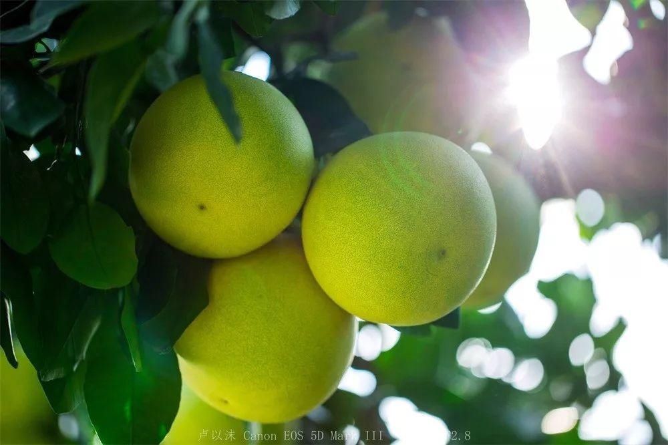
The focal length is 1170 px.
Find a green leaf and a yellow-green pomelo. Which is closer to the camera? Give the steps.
Green leaf: pixel (107, 103), depth ≈ 76.7 cm
Yellow-green pomelo: pixel (399, 228), depth ≈ 92.8 cm
Comparison: 76.7 < 92.8
Closer to the camera: green leaf
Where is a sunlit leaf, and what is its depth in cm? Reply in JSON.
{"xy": [95, 248], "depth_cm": 88.1}
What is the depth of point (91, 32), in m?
0.782
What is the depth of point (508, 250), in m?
1.109
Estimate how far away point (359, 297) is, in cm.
95.7
